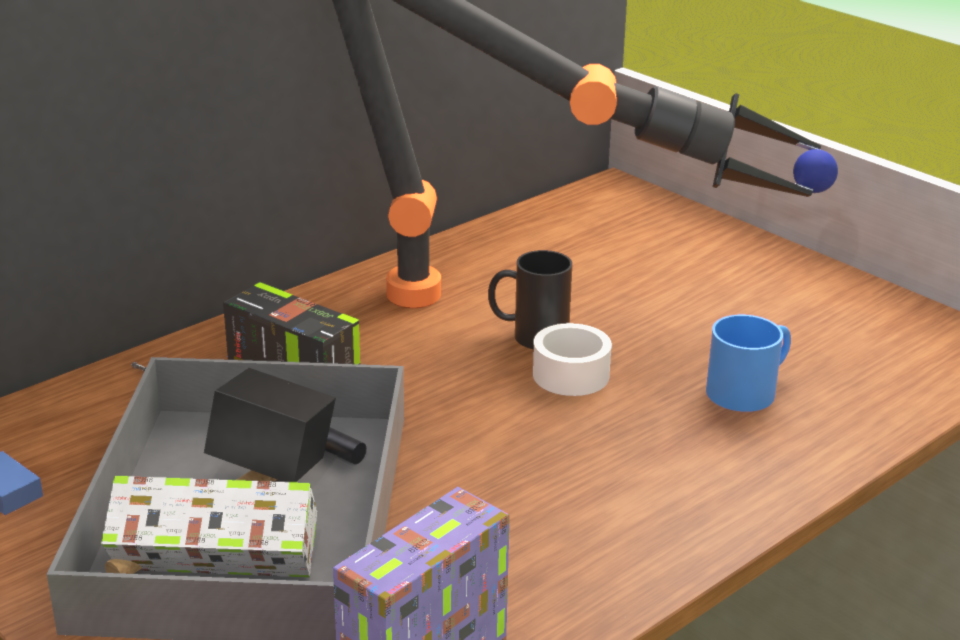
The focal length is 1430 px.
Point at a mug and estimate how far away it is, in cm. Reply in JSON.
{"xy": [742, 367], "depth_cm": 172.0}
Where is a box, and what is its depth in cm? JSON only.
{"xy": [16, 485], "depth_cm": 155.7}
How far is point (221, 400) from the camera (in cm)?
152.0
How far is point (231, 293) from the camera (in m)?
1.96
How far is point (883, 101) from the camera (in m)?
5.31
